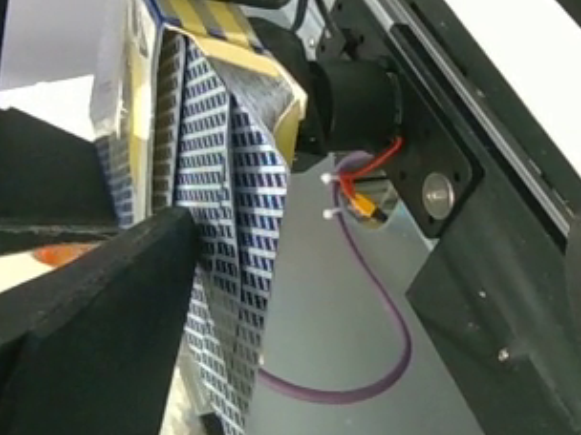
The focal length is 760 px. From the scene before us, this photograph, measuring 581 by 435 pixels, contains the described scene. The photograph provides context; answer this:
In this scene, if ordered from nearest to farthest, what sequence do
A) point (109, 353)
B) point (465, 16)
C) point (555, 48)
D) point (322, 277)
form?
point (109, 353)
point (555, 48)
point (465, 16)
point (322, 277)

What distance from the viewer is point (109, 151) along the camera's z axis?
208mm

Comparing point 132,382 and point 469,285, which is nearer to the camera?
point 132,382

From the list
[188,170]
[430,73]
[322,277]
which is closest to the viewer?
[188,170]

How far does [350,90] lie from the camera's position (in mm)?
483

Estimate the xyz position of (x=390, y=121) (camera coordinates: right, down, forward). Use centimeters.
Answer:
(6.8, -6.5, 50.1)

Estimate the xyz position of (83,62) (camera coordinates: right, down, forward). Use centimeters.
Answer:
(-20.7, -15.8, 77.9)

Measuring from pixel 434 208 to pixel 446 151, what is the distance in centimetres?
4.1

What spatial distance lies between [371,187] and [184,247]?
1.371 feet

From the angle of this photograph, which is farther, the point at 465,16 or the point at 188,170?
the point at 465,16

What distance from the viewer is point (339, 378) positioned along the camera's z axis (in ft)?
2.08

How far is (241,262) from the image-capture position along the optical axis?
0.13 metres

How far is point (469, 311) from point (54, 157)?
1.063 feet

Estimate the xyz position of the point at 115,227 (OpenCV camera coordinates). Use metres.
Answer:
(-0.043, 0.002, 0.198)

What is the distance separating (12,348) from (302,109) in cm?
6.1

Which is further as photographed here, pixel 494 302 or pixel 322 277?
pixel 322 277

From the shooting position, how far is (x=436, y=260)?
501 millimetres

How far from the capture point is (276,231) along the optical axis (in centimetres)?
11.5

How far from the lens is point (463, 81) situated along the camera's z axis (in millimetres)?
462

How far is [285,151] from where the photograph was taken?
0.380ft

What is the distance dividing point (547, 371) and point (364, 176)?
0.20m

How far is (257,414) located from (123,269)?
698mm

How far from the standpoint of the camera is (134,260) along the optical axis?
118mm
